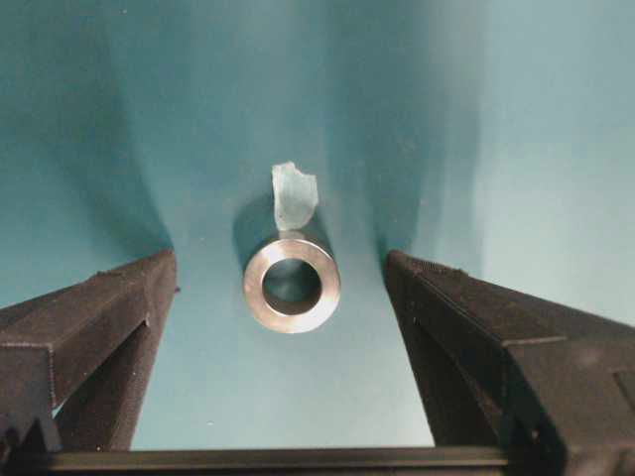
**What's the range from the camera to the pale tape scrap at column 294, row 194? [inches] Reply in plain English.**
The pale tape scrap at column 294, row 194 appears at a camera distance of 5.9 inches.

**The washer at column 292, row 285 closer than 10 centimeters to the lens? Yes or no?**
No.

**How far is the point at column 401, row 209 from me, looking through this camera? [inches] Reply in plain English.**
The distance from the camera to the point at column 401, row 209 is 6.0 inches.

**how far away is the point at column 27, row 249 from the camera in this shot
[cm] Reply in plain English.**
In this image, the depth of the point at column 27, row 249 is roughly 15.2 centimeters.

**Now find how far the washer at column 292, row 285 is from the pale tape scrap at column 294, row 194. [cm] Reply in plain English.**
The pale tape scrap at column 294, row 194 and the washer at column 292, row 285 sit about 2.3 centimeters from each other.

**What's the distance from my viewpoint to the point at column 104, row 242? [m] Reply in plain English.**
The point at column 104, row 242 lies at roughly 0.152 meters from the camera.

